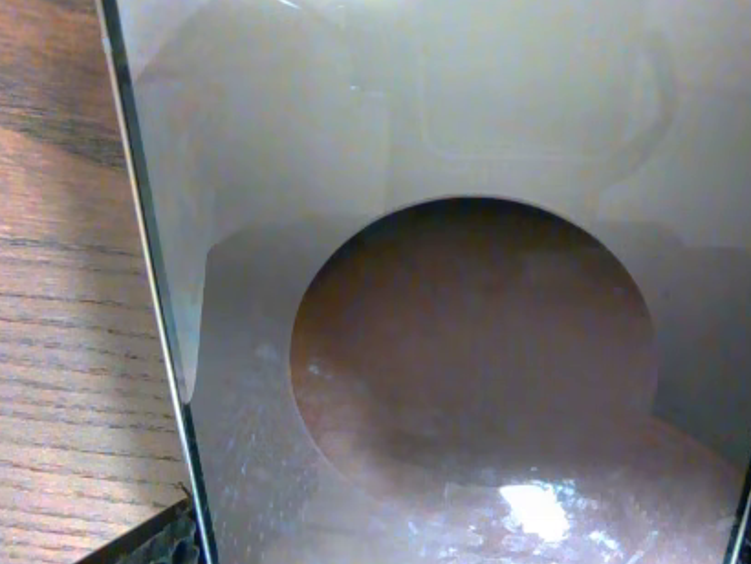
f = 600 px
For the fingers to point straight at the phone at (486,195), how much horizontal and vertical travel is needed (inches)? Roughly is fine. 0 to the right and 2 up
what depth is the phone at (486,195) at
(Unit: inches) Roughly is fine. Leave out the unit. 3
